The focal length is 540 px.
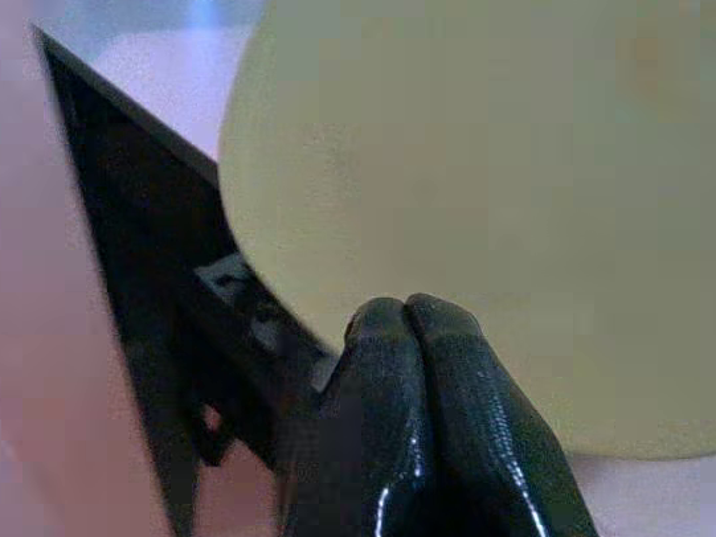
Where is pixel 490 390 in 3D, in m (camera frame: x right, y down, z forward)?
(0.016, 0.015, 0.065)

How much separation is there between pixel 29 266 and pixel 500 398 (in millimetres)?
385

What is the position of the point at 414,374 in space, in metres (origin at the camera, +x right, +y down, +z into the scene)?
(0.007, 0.013, 0.068)

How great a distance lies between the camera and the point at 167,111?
0.364 m

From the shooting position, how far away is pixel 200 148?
1.040 feet

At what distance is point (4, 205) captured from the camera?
33.3 cm

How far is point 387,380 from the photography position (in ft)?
0.217

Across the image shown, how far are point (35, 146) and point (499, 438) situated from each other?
1.148 feet

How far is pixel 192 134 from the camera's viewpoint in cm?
33.5

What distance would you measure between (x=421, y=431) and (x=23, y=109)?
1.105 ft

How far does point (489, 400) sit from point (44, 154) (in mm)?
348

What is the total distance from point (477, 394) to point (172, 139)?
0.320 m

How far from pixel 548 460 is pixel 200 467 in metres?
0.965

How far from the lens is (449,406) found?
6.4 centimetres

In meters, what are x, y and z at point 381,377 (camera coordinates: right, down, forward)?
(0.003, 0.014, 0.067)

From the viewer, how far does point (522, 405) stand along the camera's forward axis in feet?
0.215

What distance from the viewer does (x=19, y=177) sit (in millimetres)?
329

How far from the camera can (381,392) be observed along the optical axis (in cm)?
6.4
